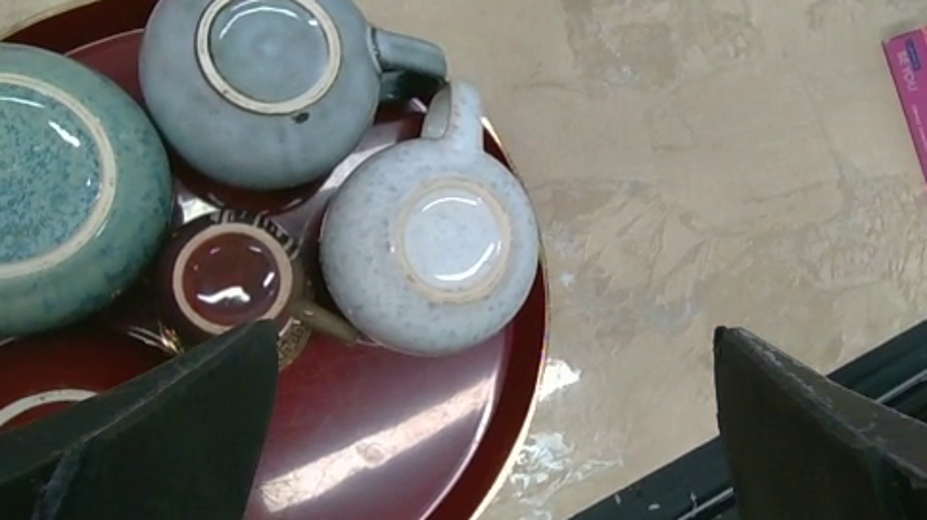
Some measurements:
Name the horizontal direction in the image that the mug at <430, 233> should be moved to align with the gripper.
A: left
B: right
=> B
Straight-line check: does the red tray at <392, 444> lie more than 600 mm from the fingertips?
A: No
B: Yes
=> A
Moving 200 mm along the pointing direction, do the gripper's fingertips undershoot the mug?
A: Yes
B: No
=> B
